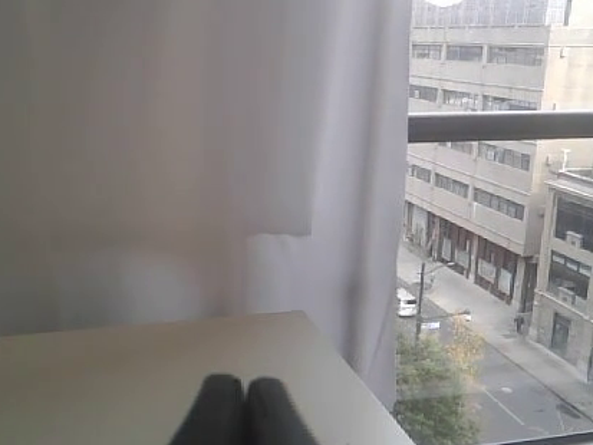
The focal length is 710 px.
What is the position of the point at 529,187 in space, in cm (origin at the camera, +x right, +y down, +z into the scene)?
(42.5, -6.4, 134.3)

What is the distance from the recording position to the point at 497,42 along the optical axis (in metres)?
1.011

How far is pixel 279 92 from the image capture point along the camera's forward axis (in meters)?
0.707

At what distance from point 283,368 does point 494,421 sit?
1008 millimetres

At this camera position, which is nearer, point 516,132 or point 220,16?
point 220,16

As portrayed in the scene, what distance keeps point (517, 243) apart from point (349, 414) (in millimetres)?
898

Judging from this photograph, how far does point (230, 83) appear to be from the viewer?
0.692 m

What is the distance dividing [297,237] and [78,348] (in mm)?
256

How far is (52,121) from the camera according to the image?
65.8 cm

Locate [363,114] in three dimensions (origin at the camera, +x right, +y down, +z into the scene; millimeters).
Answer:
(70, -114, 754)

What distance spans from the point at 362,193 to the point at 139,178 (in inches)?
9.53

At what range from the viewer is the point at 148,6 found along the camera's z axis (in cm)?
64.9

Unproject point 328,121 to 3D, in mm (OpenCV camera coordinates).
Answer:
(32, -104, 731)

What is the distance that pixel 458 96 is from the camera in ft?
3.377

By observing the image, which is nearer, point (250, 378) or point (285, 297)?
point (250, 378)

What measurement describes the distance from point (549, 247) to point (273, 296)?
812mm

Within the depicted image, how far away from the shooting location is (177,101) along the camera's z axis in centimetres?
68.4

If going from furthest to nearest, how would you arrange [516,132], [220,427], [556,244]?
[556,244], [516,132], [220,427]

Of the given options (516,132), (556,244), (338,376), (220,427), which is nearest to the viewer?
(220,427)

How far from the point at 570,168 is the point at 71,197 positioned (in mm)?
976

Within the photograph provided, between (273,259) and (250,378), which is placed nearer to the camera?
(250,378)

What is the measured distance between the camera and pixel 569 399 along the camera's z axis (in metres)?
1.551

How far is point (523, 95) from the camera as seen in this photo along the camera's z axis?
1049mm
